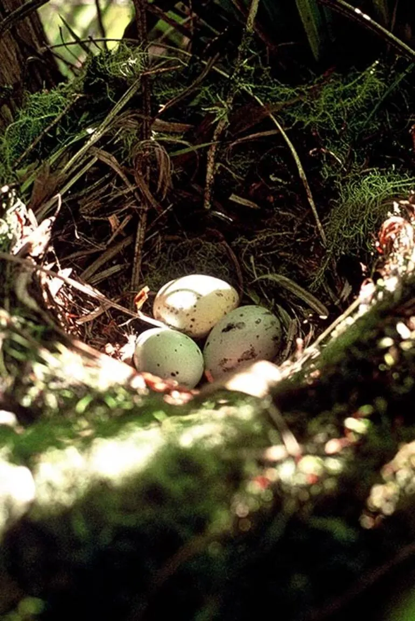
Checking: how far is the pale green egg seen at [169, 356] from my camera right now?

62.7 centimetres.

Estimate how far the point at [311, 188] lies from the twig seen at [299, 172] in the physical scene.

1.9 centimetres.

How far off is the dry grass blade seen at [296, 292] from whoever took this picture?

69.2 centimetres.

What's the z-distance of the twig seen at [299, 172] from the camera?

69.2 centimetres.

